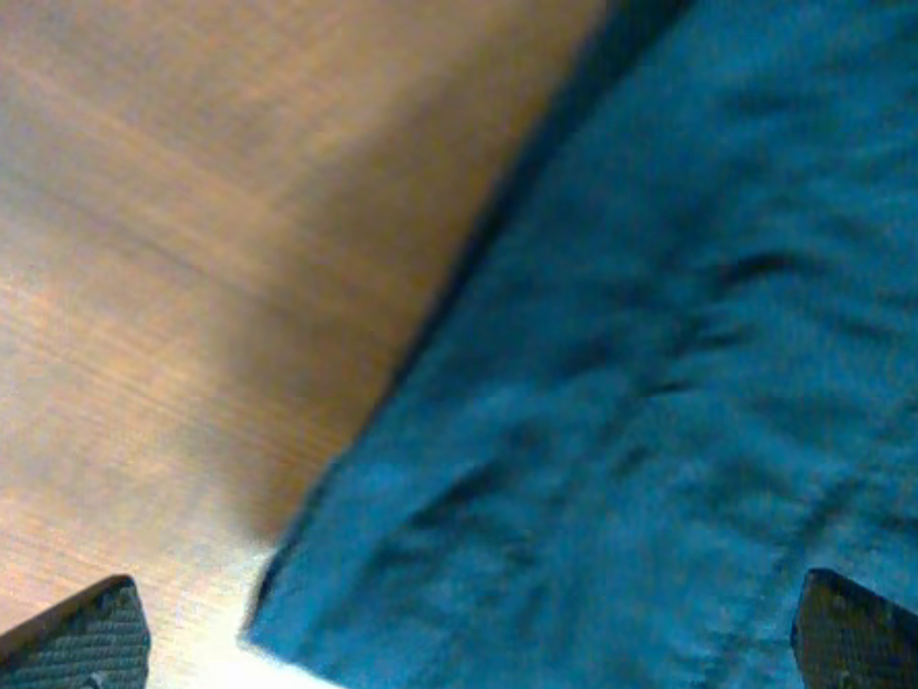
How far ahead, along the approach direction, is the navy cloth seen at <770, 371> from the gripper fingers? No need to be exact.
8 centimeters along the approach axis.
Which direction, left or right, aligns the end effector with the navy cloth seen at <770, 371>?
Should be right.
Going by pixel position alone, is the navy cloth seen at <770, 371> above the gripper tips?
Yes.
